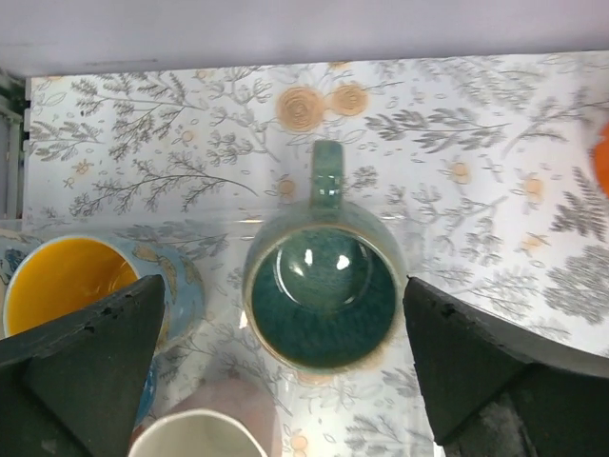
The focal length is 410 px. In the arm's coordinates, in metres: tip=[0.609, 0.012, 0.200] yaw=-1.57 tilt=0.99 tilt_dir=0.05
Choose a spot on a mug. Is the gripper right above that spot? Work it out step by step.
Mug: pixel (324, 276)
Spot straight below the gripper: (297, 281)
Gap right in the picture ≈ 0.021 m
Gap up in the picture ≈ 0.004 m
Picture right, in the arm's axes = (cos(yaw), sin(yaw)) = (cos(-1.57), sin(-1.57)) = (0.001, -1.000)
Picture up, in the arm's axes = (-sin(yaw), cos(yaw)) = (1.000, 0.001)
Move = gap right · picture right + gap up · picture up = 0.021 · (0.001, -1.000) + 0.004 · (1.000, 0.001) = (0.004, -0.021) m
New position = tip + move = (0.609, 0.012) + (0.004, -0.021) = (0.613, -0.009) m
Length of the move = √(0.004² + (-0.021)²) = 0.021 m
Lined up (within 0.02 m)? 0.021 ≥ 0.02, so no
